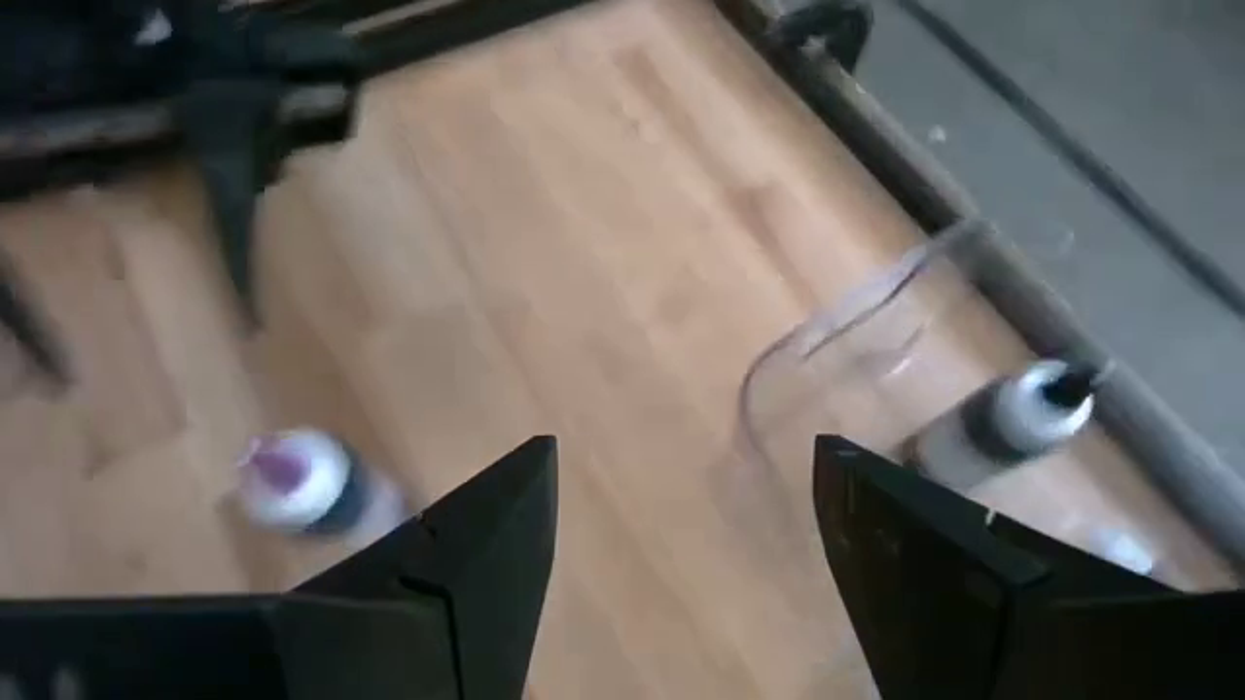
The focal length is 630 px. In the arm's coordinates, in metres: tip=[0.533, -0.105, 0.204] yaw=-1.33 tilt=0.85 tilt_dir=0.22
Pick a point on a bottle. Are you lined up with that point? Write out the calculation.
Bottle: at (1026, 411)
Where the gripper would land, going straight down: (647, 601)
Error right in the image ≈ 0.142 m
Error up in the image ≈ 0.059 m
Image right, in the arm's axes = (cos(yaw), sin(yaw)) = (cos(-1.33), sin(-1.33)) = (0.238, -0.971)
Image up, in the arm's axes = (-sin(yaw), cos(yaw)) = (0.971, 0.238)
Move = error right × image right + error up × image up = 0.142 × (0.238, -0.971) + 0.059 × (0.971, 0.238) = (0.091, -0.124) m
Goal = tip + move = (0.533, -0.105) + (0.091, -0.124) = (0.624, -0.229) m
Length of the move = √(0.091² + (-0.124)²) = 0.154 m
Lined up (within 0.02 m)? 0.154 ≥ 0.02, so no
